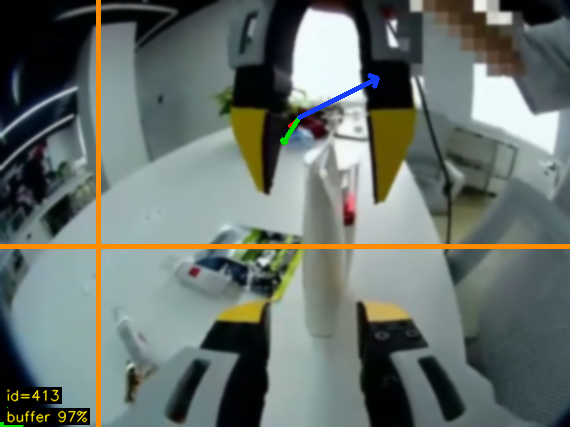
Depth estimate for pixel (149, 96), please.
8 feet
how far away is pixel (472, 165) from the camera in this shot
5 feet
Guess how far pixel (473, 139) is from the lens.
5 feet
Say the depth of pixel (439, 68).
4 feet
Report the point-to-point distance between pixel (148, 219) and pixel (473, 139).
9 feet
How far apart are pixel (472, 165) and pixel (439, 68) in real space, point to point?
4 feet
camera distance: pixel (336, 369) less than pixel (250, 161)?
No
